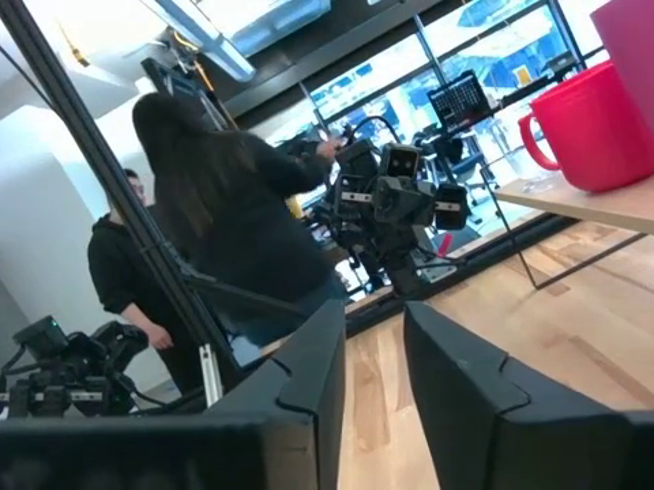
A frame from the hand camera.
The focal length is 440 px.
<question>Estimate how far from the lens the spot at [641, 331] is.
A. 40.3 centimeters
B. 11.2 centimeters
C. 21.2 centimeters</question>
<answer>A</answer>
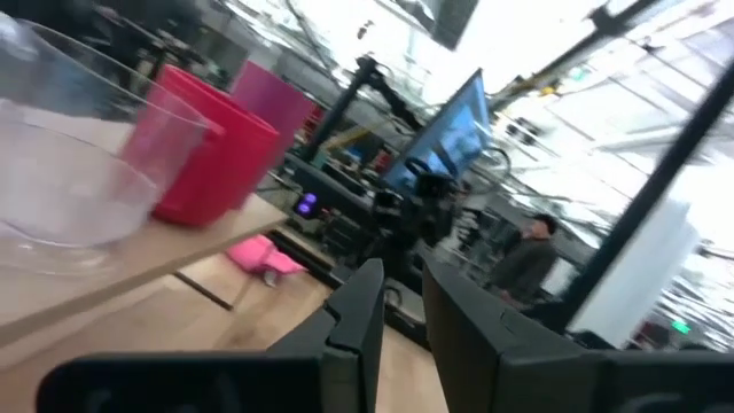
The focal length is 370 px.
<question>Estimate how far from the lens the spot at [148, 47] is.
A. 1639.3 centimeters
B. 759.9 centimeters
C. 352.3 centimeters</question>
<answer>C</answer>
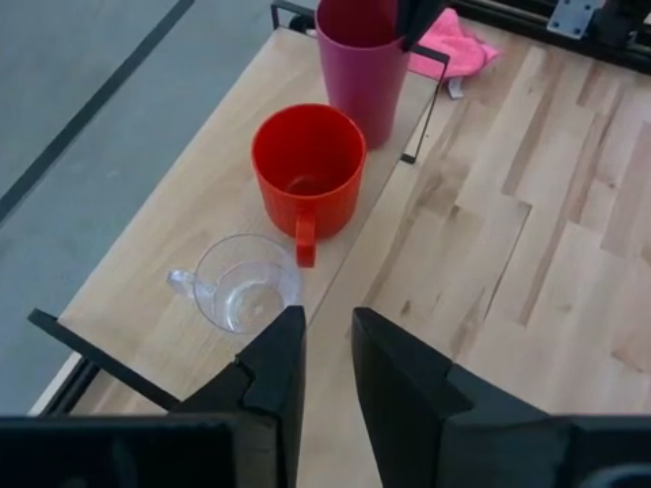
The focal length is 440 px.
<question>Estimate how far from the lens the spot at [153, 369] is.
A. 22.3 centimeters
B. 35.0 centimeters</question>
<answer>B</answer>
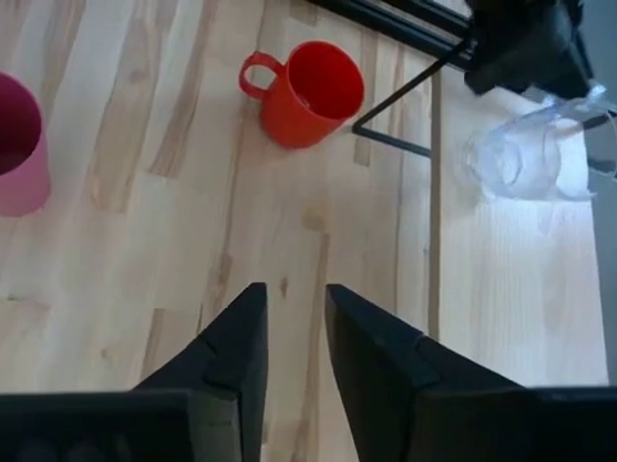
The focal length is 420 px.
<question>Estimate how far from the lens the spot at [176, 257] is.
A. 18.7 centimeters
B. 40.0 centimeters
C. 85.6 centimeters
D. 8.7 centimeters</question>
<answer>B</answer>
